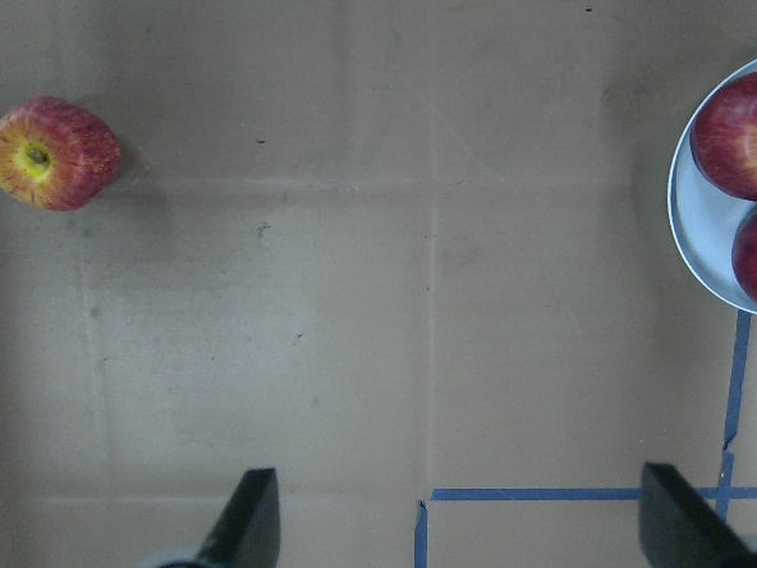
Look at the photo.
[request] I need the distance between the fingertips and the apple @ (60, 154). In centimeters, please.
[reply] about 31.5 centimetres
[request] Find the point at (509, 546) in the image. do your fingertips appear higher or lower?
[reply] higher
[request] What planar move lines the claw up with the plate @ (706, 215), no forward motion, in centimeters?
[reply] right by 19.0 centimetres, then up by 6.8 centimetres
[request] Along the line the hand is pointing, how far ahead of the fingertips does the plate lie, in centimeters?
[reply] about 26.2 centimetres
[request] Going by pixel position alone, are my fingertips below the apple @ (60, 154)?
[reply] yes
